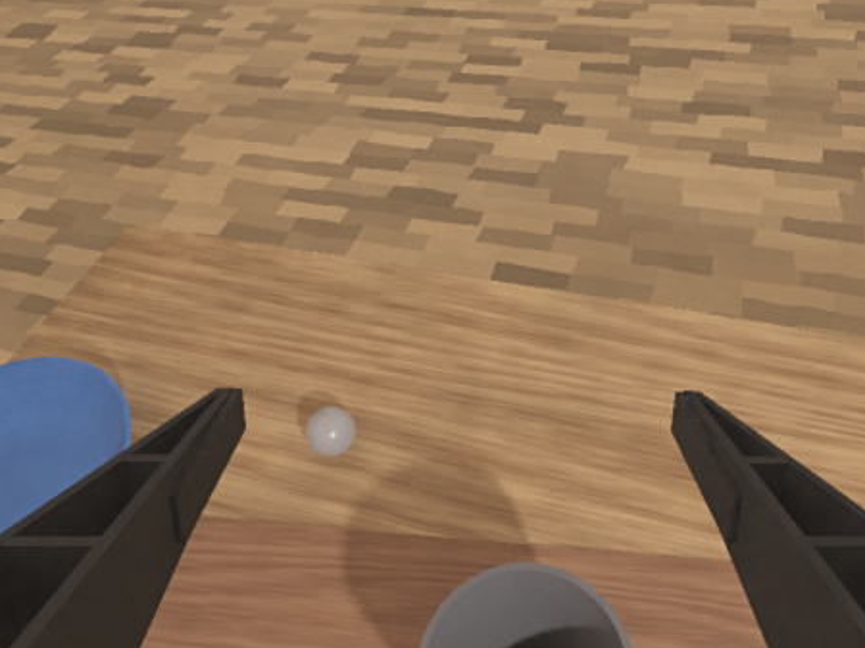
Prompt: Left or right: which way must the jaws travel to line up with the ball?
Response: Left.

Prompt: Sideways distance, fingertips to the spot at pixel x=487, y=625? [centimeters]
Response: Right: 0.8 centimeters.

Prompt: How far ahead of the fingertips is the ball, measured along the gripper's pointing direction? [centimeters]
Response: 24.8 centimeters.

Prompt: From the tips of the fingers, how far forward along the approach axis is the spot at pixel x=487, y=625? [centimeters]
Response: 12.3 centimeters.

